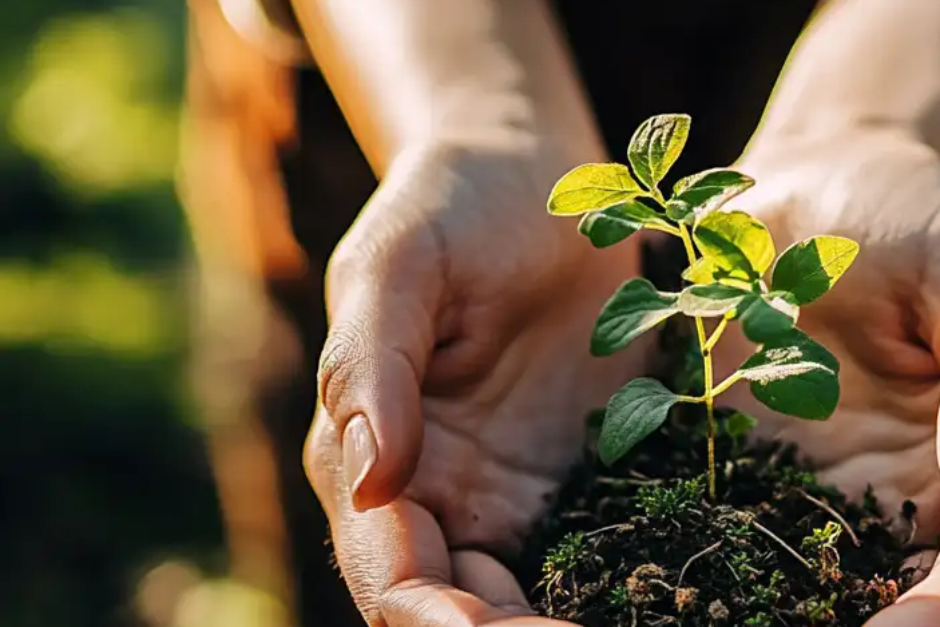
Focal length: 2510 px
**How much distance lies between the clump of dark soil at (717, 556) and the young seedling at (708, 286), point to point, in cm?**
Best guess: 6.9 centimetres.

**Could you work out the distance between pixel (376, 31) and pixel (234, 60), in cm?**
Looks like 11.2 centimetres.

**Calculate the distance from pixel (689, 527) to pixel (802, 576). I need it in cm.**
3.2 centimetres or so.

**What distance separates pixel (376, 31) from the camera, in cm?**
Close to 66.7 centimetres.

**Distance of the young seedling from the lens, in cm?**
I'd estimate 58.5 centimetres.

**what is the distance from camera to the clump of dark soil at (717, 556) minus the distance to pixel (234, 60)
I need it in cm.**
About -15.4 centimetres.

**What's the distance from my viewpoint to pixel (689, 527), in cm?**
Approximately 61.9 centimetres.

